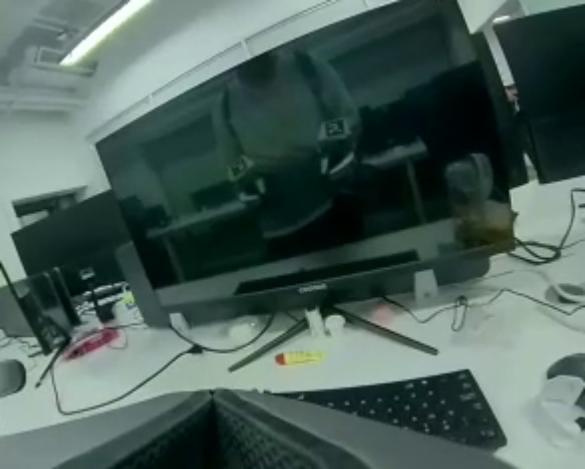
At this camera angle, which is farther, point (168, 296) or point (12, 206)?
point (12, 206)

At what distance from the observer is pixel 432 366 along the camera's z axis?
389mm

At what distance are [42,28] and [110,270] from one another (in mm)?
3095

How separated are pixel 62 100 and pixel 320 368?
12.873 feet

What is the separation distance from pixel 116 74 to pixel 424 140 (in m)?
3.880

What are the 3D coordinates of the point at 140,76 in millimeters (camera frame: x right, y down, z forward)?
(-1670, -1857, 2939)

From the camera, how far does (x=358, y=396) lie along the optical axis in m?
0.349

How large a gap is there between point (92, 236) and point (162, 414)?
4.029 feet

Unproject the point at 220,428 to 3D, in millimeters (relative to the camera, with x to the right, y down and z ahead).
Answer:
(-22, 67, 92)

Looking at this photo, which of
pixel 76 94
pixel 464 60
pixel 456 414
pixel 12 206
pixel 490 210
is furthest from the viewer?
pixel 76 94

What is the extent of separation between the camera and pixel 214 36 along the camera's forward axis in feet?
8.819

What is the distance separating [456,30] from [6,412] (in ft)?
3.632

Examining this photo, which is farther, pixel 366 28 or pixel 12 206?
pixel 12 206

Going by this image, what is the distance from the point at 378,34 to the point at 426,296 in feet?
1.428

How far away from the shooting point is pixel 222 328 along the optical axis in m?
0.665

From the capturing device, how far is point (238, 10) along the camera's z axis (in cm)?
257.6

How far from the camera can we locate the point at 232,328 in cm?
58.0

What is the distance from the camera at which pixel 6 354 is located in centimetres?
78.5

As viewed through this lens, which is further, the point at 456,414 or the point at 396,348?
the point at 396,348

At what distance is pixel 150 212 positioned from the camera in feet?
1.609

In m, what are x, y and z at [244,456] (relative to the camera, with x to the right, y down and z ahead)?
(-0.012, 0.070, 0.082)

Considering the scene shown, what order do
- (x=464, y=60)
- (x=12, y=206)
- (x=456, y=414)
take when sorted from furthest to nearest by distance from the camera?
(x=12, y=206) → (x=464, y=60) → (x=456, y=414)

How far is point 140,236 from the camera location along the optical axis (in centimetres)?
50.9
